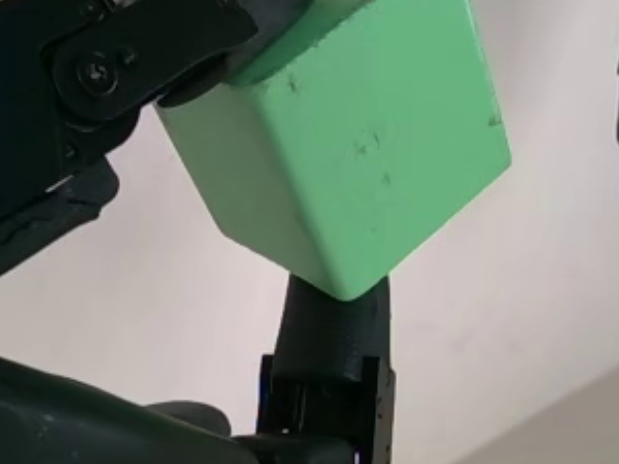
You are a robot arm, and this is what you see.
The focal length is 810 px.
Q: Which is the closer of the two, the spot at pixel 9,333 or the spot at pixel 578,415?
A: the spot at pixel 9,333
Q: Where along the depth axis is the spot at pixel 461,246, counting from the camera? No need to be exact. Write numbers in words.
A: six hundred twenty-one millimetres
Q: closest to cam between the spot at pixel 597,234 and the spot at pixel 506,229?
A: the spot at pixel 506,229
